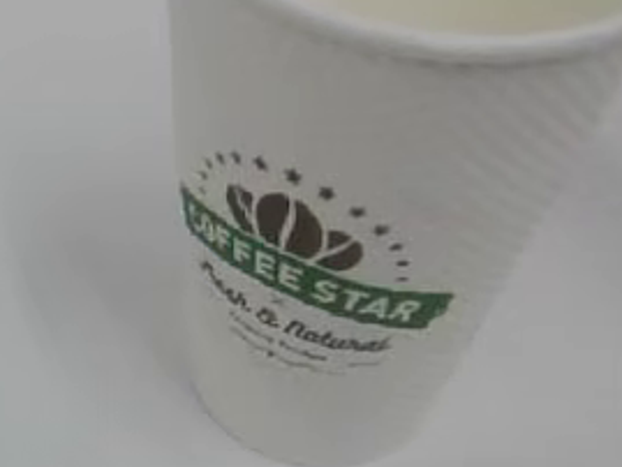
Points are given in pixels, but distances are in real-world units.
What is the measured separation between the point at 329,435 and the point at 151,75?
147 mm

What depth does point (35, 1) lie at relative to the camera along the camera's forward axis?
14.41 inches

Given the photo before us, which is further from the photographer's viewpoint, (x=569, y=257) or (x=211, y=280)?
(x=569, y=257)

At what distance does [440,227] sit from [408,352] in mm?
37

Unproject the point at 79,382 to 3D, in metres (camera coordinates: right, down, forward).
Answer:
(-0.052, 0.034, 0.252)

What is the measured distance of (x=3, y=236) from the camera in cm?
28.3

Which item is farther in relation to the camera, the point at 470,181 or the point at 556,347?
the point at 556,347

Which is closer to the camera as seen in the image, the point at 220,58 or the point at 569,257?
the point at 220,58

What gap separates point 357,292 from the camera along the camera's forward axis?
0.203 m

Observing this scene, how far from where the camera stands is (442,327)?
0.715ft

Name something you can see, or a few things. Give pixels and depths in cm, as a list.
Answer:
- paper cup [396, 135]: 17.3 cm

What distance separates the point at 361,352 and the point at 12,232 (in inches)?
4.42

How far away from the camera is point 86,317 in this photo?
26.7cm

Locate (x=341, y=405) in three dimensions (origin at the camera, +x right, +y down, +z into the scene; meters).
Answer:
(0.006, 0.035, 0.230)

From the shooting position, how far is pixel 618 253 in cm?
31.2

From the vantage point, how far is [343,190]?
184 mm

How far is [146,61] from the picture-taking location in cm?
34.9

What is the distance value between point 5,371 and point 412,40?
13.6 centimetres
